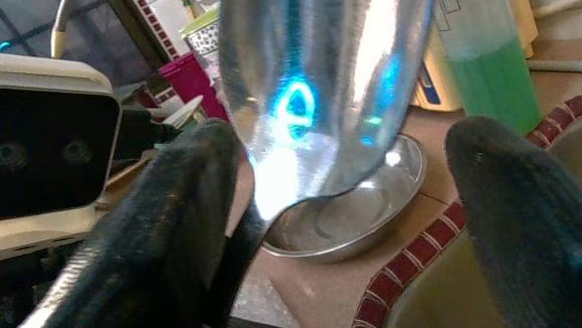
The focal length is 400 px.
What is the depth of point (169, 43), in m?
0.92
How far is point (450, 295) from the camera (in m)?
0.29
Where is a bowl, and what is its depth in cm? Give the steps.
Location: (327, 229)
Opposite edges: (287, 257), (426, 163)
Size in the image = √((426 − 287)² + (257 − 163)²) = 168 px
Physical size ≈ 13.5 cm
Depth = focal length × physical size ÷ size in the image = 400 × 13.5 ÷ 168 = 32.1 cm
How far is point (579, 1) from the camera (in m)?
0.40
